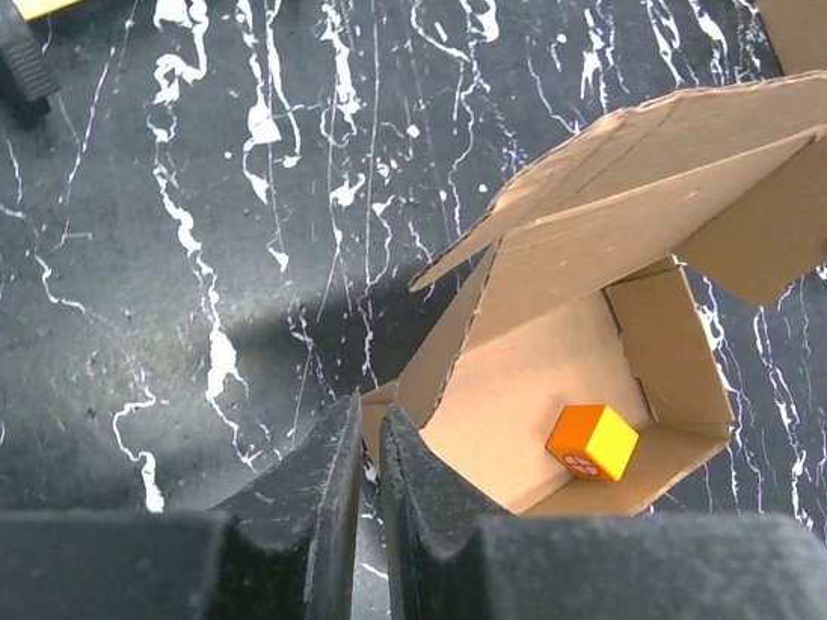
Question: In a left-right mirrored copy of this photo, which side shows the small orange cube at pixel (592, 439), right or left?
[a] left
[b] right
Answer: [a] left

Question: Suppose a sheet of paper hides the photo's right half. Would most of the small orange cube at pixel (592, 439) be hidden?
[a] no
[b] yes
Answer: [b] yes

